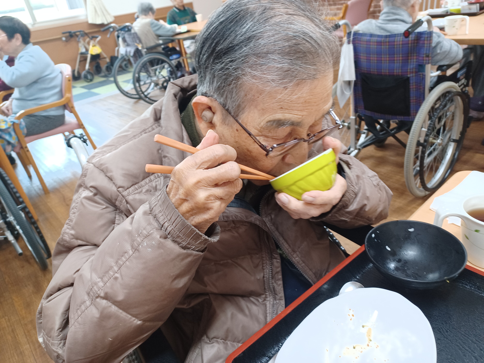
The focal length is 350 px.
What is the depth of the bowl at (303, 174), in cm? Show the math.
Endpoints: (274, 189), (335, 156)
Real span ≈ 9.9 cm
Apparent span = √((335 − 274)² + (189 − 156)²) = 69 px
Depth = focal length × real span ÷ apparent span = 350 × 9.9 ÷ 69 = 50.2 cm
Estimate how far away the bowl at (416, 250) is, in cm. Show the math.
Endpoints: (365, 241), (464, 267)
Real span ≈ 15.5 cm
Apparent span = √((464 − 365)² + (267 − 241)²) = 102 px
Depth = focal length × real span ÷ apparent span = 350 × 15.5 ÷ 102 = 53.2 cm
